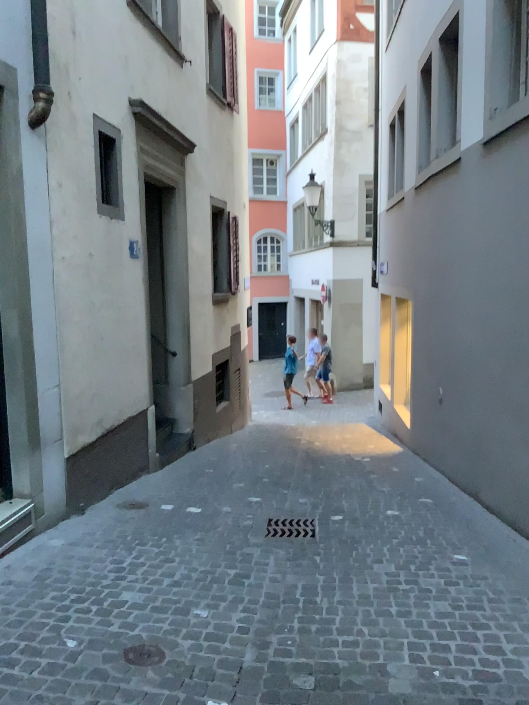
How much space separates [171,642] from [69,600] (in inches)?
26.3

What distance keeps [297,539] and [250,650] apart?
144 cm

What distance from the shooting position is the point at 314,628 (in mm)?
2742

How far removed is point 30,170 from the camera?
3621 mm

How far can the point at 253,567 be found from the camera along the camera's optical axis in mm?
3467

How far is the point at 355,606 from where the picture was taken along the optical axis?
2961 mm

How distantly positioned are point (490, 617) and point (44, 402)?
2859 mm

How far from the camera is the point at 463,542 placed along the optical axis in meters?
3.90

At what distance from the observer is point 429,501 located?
4836 mm

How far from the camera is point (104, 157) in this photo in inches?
196

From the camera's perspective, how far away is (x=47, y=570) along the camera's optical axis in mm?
3301

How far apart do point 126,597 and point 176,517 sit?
4.31 ft

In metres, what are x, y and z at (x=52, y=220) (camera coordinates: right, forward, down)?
(-1.42, 3.97, -0.84)

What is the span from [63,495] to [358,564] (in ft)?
6.93

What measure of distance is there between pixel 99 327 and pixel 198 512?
5.65ft

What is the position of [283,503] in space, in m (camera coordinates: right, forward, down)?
(0.17, 4.78, 1.30)

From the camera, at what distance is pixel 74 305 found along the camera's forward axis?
4.35 metres

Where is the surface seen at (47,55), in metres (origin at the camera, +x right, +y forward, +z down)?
(-1.37, 3.72, -1.83)
